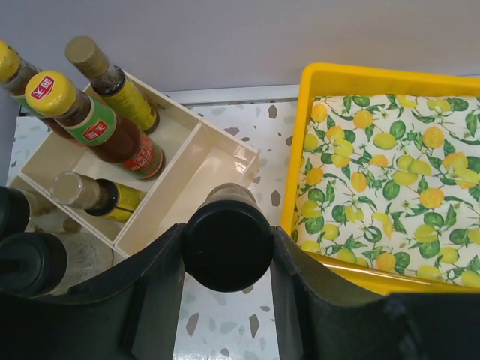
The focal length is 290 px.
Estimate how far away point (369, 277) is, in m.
0.323
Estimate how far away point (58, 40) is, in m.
0.331
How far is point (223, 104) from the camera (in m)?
0.419
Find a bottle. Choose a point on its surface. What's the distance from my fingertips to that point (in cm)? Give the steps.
Where the fingertips would meet: at (228, 230), depth ≈ 14.8 cm
Bottle: at (110, 82), depth ≈ 29.6 cm
Ahead = object depth - fingertip depth = 29.6 - 14.8 = 14.8 cm
Right of the fingertips ≈ -12.9 cm
Down from the fingertips ≈ -12.6 cm
Distance = √(ahead² + right² + down²) = √(14.8² + (-12.9)² + (-12.6)²) = 23.3 cm
